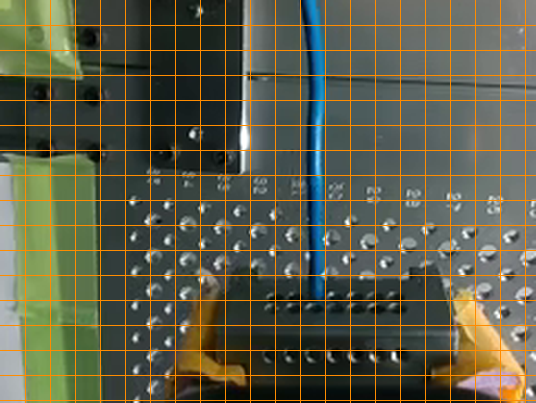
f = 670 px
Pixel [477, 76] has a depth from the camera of 12 inches.
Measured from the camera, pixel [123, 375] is 16 inches away.
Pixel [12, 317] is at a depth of 16 inches.
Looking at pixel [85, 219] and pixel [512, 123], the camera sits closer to pixel [512, 123].
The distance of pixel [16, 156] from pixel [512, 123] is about 10 inches.
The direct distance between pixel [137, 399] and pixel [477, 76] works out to 10 inches.
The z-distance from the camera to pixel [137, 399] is 16 inches.
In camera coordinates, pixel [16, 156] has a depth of 15 inches.
